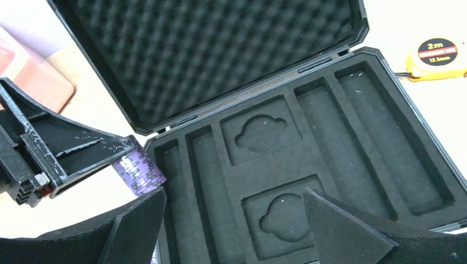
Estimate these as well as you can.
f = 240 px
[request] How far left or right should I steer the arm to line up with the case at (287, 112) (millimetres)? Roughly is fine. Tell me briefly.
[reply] Should be 68mm to the right.
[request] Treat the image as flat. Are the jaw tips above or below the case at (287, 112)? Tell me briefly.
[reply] The jaw tips appear below the case at (287, 112) in the image.
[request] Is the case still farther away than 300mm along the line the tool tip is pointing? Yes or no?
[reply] No
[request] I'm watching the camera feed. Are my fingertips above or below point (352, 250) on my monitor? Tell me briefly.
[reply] The fingertips appear above point (352, 250) in the image.
